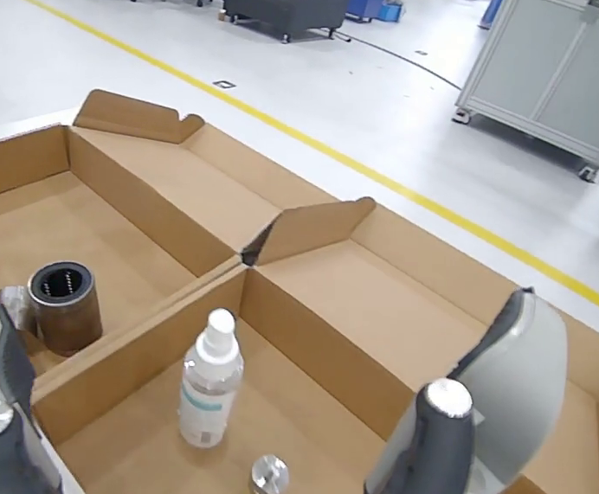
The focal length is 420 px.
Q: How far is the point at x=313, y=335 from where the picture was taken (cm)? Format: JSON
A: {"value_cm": 35.6}
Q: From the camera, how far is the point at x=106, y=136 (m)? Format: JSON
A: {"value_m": 0.518}
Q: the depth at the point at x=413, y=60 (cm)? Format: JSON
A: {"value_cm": 378.9}
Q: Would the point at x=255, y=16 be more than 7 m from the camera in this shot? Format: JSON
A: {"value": false}
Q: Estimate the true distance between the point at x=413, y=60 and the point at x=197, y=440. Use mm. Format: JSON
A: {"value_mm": 4033}
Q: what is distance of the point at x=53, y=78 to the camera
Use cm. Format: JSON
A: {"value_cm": 213.6}
